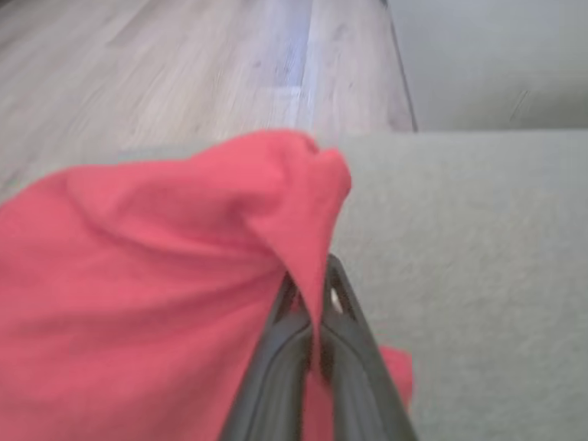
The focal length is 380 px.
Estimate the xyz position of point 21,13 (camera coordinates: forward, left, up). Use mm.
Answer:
(1698, 1210, 921)

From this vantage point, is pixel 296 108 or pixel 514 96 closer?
pixel 514 96

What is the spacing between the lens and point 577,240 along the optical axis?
190 millimetres

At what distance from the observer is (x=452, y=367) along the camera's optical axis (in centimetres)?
15.0

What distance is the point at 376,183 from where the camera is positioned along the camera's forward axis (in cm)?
24.3

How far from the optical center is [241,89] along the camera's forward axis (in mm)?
1087

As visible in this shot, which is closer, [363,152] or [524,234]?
[524,234]

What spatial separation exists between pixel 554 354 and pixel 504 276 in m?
0.042

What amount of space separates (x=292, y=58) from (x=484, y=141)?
103.8 centimetres

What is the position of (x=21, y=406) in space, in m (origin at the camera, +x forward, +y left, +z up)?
(0.124, 0.092, -0.063)

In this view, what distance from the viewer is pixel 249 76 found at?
1140 millimetres

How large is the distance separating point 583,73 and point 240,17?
1.344m

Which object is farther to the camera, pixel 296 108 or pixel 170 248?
pixel 296 108

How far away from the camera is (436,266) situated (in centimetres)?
18.8

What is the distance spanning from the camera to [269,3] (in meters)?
1.548

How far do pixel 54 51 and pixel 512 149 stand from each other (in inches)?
62.89

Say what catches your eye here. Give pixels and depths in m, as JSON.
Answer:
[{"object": "red garment", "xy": [131, 288], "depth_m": 0.129}]

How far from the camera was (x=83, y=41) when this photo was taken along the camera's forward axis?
141.3 cm
